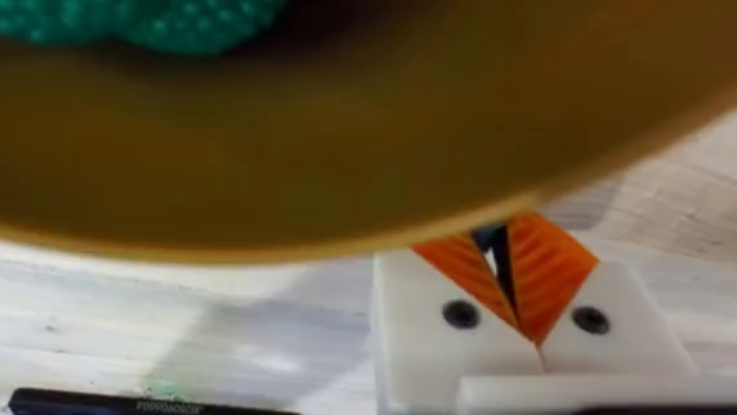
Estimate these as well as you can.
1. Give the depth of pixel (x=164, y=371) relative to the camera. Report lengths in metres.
about 0.275 m
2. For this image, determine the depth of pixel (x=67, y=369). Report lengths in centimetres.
about 27.1 cm
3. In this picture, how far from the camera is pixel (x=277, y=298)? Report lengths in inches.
about 9.3 in
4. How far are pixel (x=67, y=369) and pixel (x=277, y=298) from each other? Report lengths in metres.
about 0.146 m
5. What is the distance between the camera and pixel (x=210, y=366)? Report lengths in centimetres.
about 27.3 cm
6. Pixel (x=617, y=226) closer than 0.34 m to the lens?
yes
